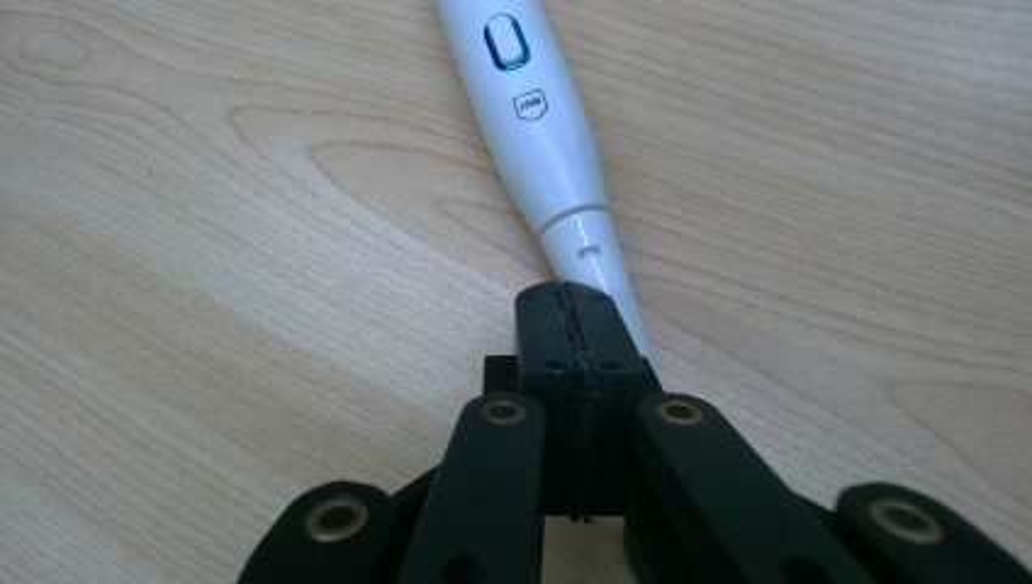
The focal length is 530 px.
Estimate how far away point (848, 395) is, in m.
0.111
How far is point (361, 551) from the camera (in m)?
0.051
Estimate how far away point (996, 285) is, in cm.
11.7
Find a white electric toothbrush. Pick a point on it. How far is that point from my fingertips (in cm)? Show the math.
Where the fingertips would meet: at (557, 322), depth ≈ 11.2 cm
White electric toothbrush: at (517, 79), depth ≈ 12.3 cm
Forward = object depth - fingertip depth = 12.3 - 11.2 = 1.1 cm
Right of the fingertips ≈ -0.8 cm
Down from the fingertips ≈ -5.6 cm
Straight-line distance = √(forward² + right² + down²) = √(1.1² + (-0.8)² + (-5.6)²) = 5.8 cm
